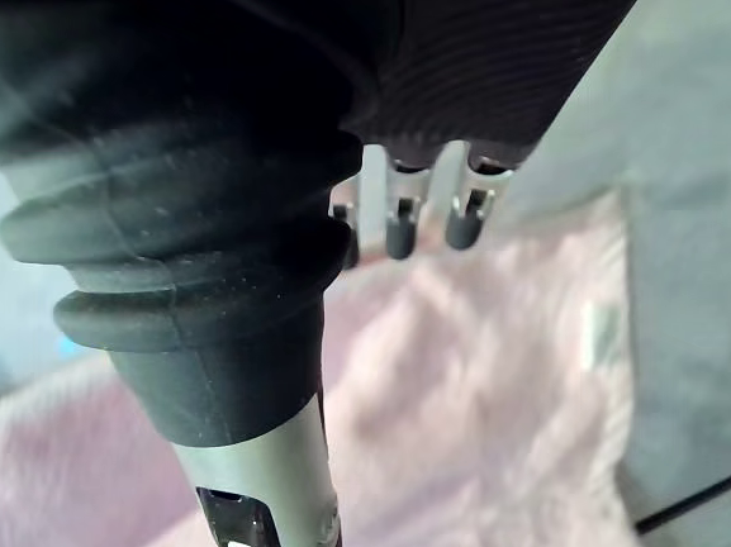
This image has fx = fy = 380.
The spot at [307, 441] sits 7.6 cm from the camera.
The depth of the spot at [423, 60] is 7.2 cm.
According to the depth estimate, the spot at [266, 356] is 6.2 cm from the camera.
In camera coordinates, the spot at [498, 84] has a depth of 8.0 cm.
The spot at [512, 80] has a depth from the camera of 7.9 cm.
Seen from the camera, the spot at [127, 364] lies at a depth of 5.8 cm.
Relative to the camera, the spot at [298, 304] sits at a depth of 6.2 cm.
